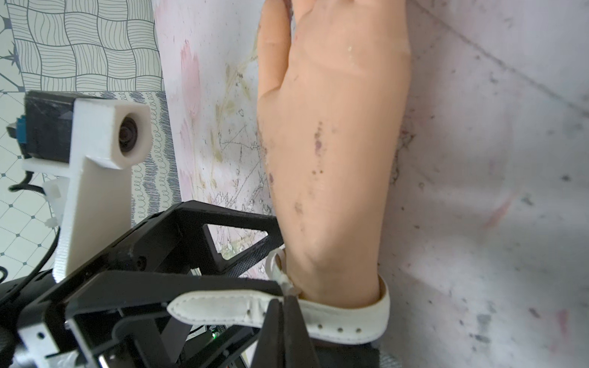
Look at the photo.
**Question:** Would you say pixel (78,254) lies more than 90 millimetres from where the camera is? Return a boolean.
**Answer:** true

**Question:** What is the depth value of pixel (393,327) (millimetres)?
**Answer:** 132 millimetres

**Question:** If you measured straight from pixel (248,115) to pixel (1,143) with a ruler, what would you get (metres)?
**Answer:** 0.577 metres

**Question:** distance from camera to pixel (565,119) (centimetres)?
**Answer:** 6.9 centimetres

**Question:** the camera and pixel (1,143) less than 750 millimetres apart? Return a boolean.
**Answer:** true

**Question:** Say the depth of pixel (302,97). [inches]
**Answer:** 3.8 inches

